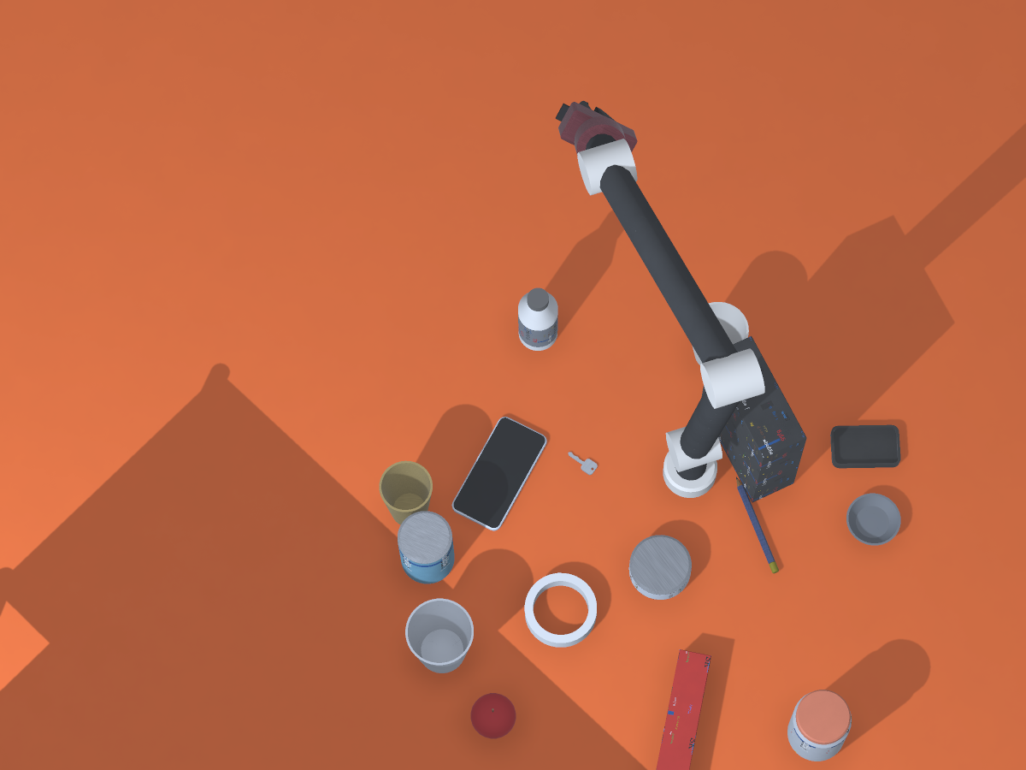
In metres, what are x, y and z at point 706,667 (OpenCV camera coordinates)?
(0.261, 0.381, 3.691)

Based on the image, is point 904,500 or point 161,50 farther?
point 161,50

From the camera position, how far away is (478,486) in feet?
12.501

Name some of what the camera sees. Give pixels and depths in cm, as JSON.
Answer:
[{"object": "key", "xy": [585, 464], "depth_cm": 382.5}, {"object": "pencil", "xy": [757, 527], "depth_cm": 378.5}]

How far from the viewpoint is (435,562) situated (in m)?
3.677

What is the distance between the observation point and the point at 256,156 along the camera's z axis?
3.991m

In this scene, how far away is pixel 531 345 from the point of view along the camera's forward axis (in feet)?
12.693

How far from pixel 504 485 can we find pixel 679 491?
244 mm

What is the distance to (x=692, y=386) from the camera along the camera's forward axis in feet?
12.682

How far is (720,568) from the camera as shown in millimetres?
3776

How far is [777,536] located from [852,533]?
0.102 m

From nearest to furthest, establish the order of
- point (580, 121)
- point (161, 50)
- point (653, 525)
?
point (580, 121) < point (653, 525) < point (161, 50)

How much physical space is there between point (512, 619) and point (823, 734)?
462 millimetres

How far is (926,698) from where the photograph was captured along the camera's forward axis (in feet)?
12.177

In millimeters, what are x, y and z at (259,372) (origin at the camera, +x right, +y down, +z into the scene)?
(-359, -18, 3879)

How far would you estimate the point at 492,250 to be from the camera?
12.921 ft

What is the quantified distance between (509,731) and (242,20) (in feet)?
3.778

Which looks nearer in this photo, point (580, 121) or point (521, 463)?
point (580, 121)
